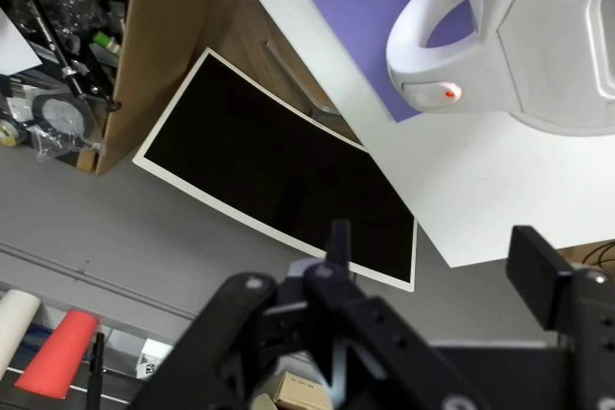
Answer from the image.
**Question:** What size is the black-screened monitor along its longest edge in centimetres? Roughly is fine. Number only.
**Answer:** 74

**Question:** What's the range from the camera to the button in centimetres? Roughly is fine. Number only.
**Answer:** 24

